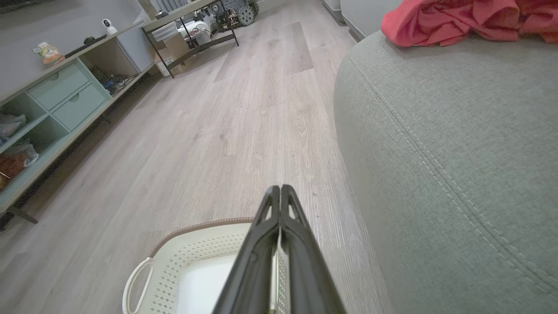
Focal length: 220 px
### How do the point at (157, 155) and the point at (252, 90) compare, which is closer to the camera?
The point at (157, 155).

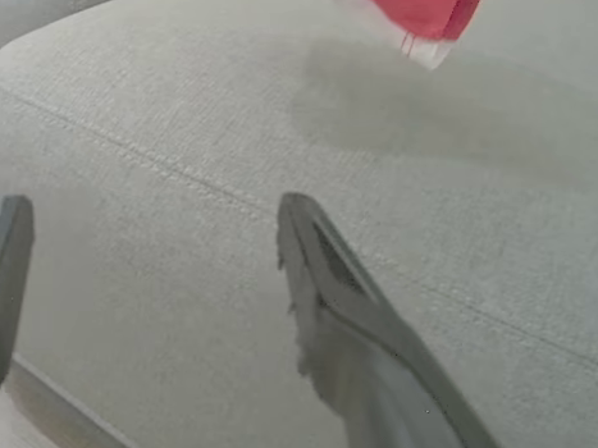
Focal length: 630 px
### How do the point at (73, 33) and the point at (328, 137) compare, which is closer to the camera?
The point at (328, 137).

